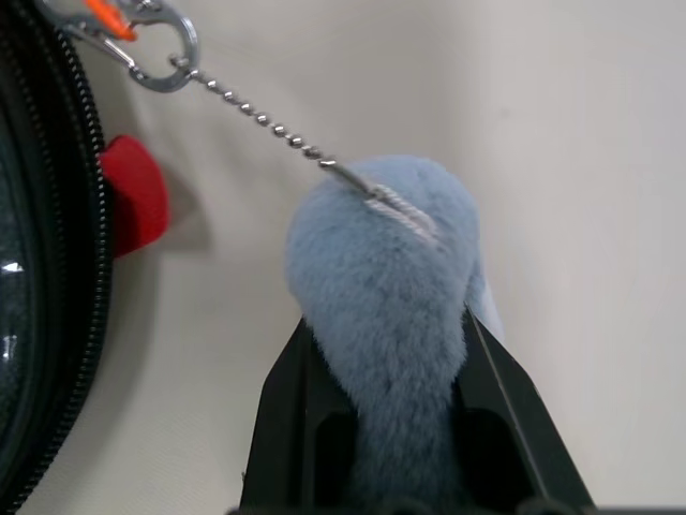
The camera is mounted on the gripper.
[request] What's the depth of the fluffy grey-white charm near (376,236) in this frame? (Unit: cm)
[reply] Approximately 6.7cm.
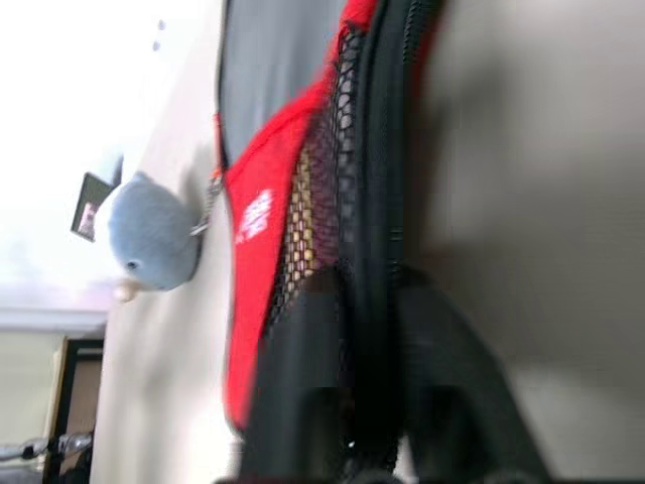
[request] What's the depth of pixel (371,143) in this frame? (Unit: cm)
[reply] Approximately 7.8cm.
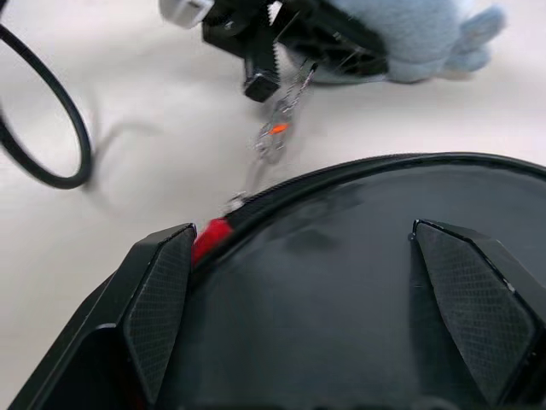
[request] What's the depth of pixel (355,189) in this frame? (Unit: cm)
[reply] Approximately 11.6cm.
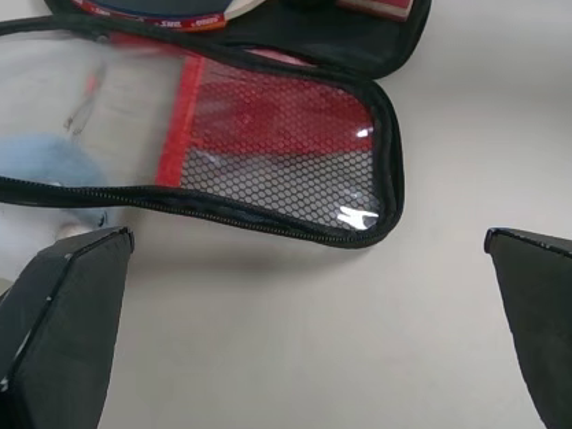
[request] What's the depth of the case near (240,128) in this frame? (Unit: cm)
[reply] Approximately 26.6cm.
